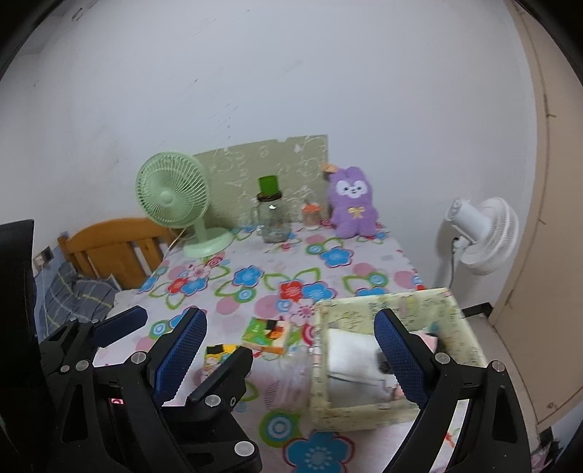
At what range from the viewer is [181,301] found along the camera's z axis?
18.66 inches

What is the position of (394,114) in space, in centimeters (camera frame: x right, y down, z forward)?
(33.5, -43.5, 56.9)

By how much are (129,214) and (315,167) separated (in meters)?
0.773

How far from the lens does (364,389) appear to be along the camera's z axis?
0.827ft

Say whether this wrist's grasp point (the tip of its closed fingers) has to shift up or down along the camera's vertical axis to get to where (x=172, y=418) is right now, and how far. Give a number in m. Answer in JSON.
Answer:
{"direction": "down", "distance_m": 0.030}

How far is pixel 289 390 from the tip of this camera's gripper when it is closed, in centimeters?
22.1

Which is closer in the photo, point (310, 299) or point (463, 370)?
point (463, 370)

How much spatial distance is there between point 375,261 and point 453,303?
283 mm

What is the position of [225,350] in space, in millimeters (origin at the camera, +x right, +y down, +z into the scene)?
(-103, 161, 322)

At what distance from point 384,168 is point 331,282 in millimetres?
453

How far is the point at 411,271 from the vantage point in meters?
0.461

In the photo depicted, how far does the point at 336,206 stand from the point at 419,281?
1.040 feet

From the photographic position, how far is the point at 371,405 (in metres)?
0.161

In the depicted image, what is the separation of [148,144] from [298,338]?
31.40 inches

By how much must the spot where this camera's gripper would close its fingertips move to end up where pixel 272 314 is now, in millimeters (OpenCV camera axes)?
(-35, 87, 288)

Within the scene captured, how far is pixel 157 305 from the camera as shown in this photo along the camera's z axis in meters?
0.466

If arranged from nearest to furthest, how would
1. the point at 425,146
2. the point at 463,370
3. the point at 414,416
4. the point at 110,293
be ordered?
the point at 463,370, the point at 414,416, the point at 425,146, the point at 110,293

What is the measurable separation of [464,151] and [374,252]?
0.578m

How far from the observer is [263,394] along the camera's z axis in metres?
0.273

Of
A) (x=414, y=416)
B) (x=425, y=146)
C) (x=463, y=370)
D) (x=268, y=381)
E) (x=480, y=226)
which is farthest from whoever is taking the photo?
(x=425, y=146)

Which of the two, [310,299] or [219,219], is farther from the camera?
[219,219]

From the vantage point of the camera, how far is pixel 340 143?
63.7 cm

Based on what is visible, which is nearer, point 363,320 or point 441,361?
point 441,361

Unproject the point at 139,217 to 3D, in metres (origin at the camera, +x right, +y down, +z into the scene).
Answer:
(-0.625, -0.132, 0.776)

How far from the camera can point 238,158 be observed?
26.53 inches

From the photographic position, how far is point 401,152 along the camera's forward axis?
632 mm

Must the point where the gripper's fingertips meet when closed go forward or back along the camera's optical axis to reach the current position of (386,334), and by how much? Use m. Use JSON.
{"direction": "back", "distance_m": 0.030}
